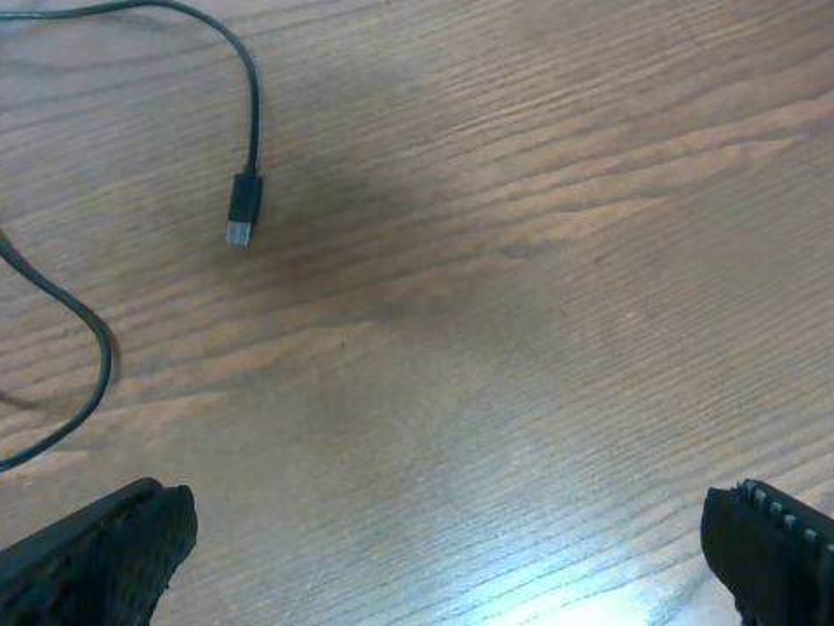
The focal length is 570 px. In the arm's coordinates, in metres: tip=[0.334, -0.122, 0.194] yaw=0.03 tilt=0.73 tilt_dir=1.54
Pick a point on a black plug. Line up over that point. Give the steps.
Black plug: pixel (245, 202)
Going straight down, the gripper lands at: (428, 487)
Error right in the picture ≈ -0.104 m
Error up in the picture ≈ 0.153 m
Picture right, in the arm's axes = (cos(yaw), sin(yaw)) = (cos(0.03), sin(0.03)) = (1.000, 0.030)
Picture up, in the arm's axes = (-sin(yaw), cos(yaw)) = (-0.030, 1.000)
Move = error right * picture right + error up * picture up = -0.104 * (1.000, 0.030) + 0.153 * (-0.030, 1.000) = (-0.109, 0.150) m
New position = tip + move = (0.334, -0.122) + (-0.109, 0.150) = (0.225, 0.028) m
Distance to move = sqrt((-0.109)^2 + 0.150^2) = 0.185 m
Lined up to begin with (within 0.02 m)? 0.185 >= 0.02, so no
